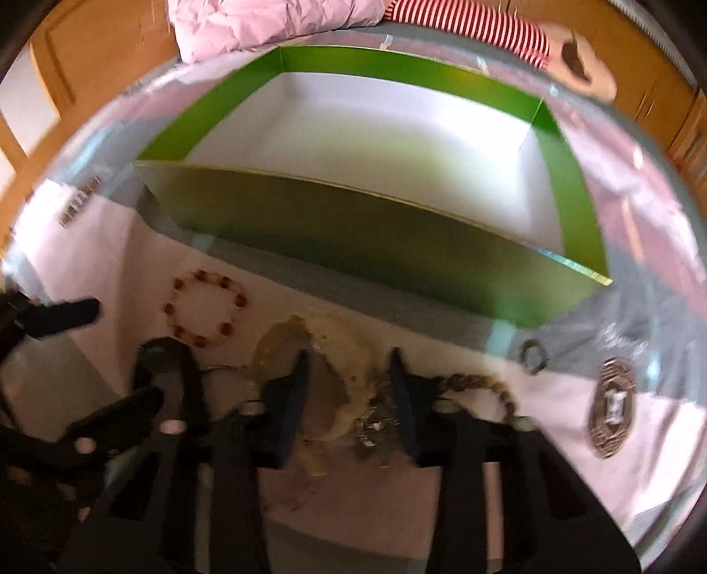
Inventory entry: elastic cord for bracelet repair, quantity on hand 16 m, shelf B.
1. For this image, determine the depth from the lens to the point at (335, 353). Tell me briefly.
10.7 cm or so.
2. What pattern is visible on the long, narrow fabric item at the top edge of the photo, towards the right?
It has red and white stripes.
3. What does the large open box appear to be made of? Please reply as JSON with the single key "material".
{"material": "cardboard"}
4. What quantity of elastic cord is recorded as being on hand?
The recorded quantity on hand is 16 m.
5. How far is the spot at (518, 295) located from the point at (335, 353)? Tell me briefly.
Best guess: 9.5 cm.
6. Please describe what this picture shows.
The picture shows an open green box with a white interior on a cloth-covered surface, with beaded bracelets and other small accessories in front of it and dark gripper fingers in the foreground.
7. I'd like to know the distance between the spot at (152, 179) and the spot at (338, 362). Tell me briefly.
Around 15.4 cm, point to point.
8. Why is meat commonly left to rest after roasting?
Resting allows the meat to retain more of its juices when it is carved.
